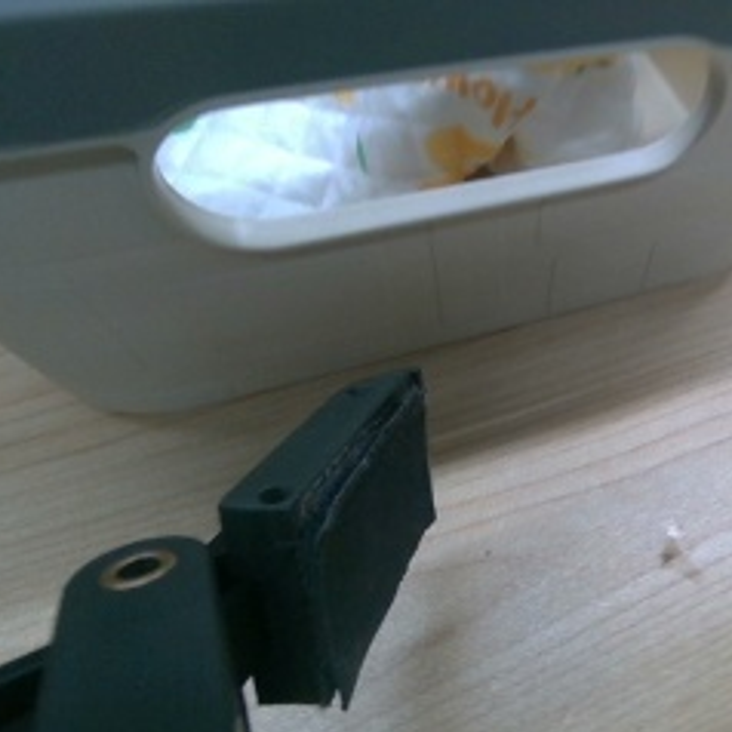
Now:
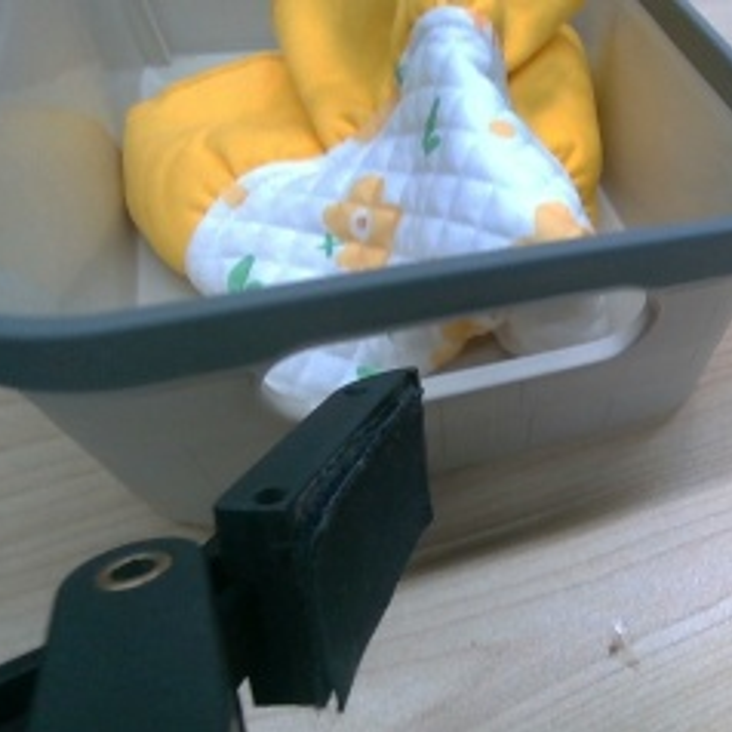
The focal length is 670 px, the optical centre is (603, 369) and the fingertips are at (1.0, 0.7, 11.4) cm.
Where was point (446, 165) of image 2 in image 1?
out of view
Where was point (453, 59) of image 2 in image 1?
out of view
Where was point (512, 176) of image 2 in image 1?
out of view
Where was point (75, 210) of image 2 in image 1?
out of view
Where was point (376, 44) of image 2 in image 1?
out of view
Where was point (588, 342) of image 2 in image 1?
[629, 150]
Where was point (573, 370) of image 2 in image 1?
[609, 187]
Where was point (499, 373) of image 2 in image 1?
[509, 189]
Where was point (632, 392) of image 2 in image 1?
[680, 235]
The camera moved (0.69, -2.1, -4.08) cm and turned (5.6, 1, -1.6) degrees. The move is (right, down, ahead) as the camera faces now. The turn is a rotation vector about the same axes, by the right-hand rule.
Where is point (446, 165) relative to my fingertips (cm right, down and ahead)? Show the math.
Same point in image 1: out of view, so can't triangulate
Depth by eye ≈ 16.8 cm
Right of the camera = (x - centre x) × depth / focal length = (446 - 603) × 16.8 / 670 = -3.9 cm
Down from the camera = (y - centre y) × depth / focal length = (165 - 369) × 16.8 / 670 = -5.1 cm
From the fingertips = (right, down, depth) - fingertips = (-3.9, -5.1, 16.8) - (1.0, 0.7, 11.4) = (-4.9, -5.8, 5.4) cm
Between the fingers? no
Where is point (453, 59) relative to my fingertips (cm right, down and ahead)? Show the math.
Same point in image 1: out of view, so can't triangulate
Depth by eye ≈ 17.5 cm
Right of the camera = (x - centre x) × depth / focal length = (453 - 603) × 17.5 / 670 = -3.9 cm
Down from the camera = (y - centre y) × depth / focal length = (59 - 369) × 17.5 / 670 = -8.1 cm
From the fingertips = (right, down, depth) - fingertips = (-3.9, -8.1, 17.5) - (1.0, 0.7, 11.4) = (-4.9, -8.8, 6.1) cm
Between the fingers? no
